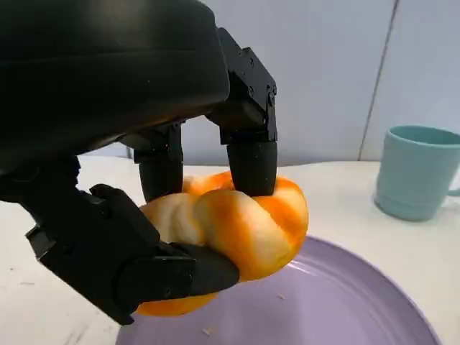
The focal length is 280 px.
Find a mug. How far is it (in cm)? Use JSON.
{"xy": [420, 158], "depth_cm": 29.6}
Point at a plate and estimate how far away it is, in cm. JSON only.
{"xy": [328, 298], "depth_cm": 22.6}
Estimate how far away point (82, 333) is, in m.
0.206
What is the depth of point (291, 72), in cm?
41.8
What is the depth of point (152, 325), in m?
0.199
